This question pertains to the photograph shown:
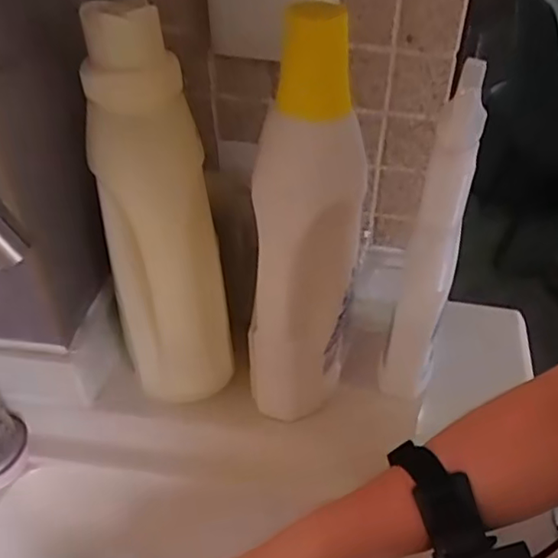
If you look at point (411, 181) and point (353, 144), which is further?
point (411, 181)

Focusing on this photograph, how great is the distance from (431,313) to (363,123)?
17.8 cm

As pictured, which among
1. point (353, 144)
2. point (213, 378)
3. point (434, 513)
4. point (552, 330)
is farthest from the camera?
point (552, 330)

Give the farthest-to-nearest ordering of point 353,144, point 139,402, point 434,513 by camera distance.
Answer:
1. point 139,402
2. point 353,144
3. point 434,513

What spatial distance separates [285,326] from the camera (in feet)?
1.480

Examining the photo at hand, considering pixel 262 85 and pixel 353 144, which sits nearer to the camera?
pixel 353 144

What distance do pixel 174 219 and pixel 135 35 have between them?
0.108m

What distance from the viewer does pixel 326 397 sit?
515 millimetres

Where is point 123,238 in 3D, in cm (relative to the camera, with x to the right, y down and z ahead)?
(-10.3, -2.4, 42.0)

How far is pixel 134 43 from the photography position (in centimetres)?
38.8

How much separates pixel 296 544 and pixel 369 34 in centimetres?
38.2

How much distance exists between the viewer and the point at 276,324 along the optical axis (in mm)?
449

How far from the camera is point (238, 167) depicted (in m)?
0.595

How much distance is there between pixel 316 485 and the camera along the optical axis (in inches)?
18.92

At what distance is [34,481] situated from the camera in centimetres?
48.8

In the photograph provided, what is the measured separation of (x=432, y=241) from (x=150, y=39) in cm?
22.4

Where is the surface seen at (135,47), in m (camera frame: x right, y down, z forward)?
(-0.083, -0.134, 0.388)

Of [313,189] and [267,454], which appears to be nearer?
[313,189]

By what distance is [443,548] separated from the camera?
362 millimetres

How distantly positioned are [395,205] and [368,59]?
0.430 feet

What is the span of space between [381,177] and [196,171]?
0.672ft

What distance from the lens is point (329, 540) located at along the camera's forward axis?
373 millimetres

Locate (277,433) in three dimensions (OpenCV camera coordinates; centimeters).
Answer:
(-0.1, 13.0, 49.3)
